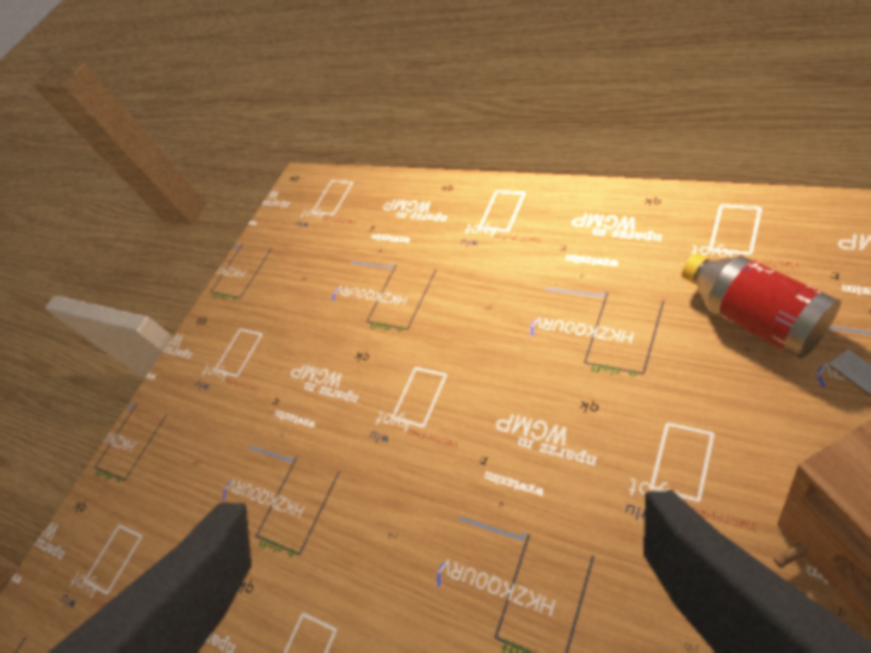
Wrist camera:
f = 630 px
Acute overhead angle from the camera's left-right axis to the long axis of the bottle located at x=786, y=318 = 48 degrees
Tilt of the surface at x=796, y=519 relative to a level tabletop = 90 degrees
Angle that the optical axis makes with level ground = 51 degrees
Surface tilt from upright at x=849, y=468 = 90 degrees
